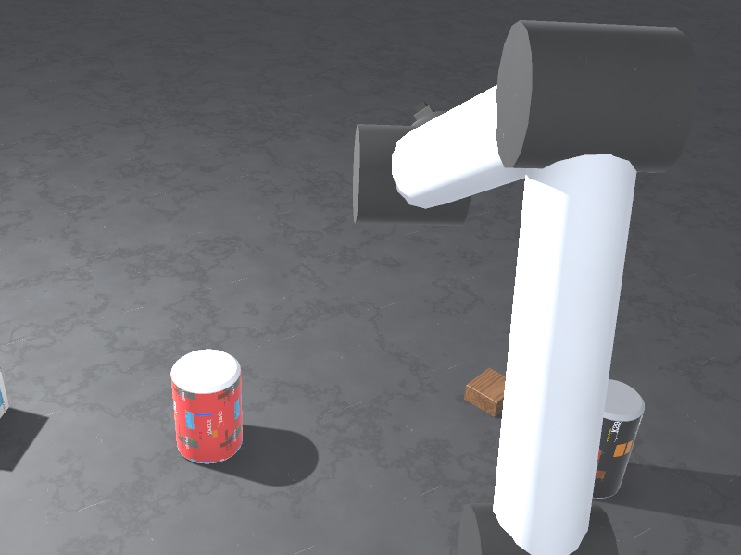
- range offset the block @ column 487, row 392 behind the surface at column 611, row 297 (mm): 489
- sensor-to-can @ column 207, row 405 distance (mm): 870
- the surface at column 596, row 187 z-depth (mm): 498
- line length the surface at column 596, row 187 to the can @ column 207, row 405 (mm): 519
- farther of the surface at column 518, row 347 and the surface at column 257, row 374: surface at column 257, row 374
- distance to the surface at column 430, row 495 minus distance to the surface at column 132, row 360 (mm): -164
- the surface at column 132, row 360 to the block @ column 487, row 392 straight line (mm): 455
